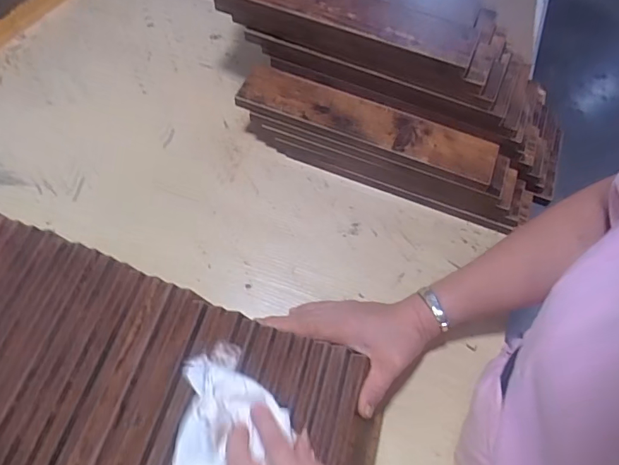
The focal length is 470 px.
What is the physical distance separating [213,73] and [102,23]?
8.32 inches

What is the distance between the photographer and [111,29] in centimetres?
72.4

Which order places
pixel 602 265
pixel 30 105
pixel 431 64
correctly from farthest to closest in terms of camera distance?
pixel 30 105 → pixel 431 64 → pixel 602 265

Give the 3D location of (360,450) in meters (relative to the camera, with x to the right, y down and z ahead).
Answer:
(0.045, 0.192, 0.410)

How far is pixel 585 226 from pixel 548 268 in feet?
0.162

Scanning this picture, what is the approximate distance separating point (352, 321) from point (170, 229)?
247mm

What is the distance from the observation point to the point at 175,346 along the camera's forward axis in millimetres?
433

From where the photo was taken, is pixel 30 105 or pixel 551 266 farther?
pixel 30 105

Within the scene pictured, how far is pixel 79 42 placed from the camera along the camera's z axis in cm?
70.5

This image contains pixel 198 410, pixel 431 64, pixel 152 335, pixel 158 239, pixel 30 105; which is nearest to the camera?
pixel 198 410

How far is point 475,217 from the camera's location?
0.574m

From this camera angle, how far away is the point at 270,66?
0.589m

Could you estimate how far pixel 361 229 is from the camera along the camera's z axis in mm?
571

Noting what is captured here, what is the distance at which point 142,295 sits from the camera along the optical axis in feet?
1.483

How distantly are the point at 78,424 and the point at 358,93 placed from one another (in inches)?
17.80

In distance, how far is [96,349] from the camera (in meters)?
0.427

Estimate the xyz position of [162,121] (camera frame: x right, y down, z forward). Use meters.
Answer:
(-0.200, -0.151, 0.635)

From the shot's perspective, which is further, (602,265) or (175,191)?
(175,191)

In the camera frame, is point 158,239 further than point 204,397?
Yes

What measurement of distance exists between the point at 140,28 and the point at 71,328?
0.505m

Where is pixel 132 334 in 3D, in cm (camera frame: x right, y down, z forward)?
(-16.4, 9.5, 43.4)

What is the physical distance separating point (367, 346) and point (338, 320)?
4.2cm

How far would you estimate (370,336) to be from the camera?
1.486 feet
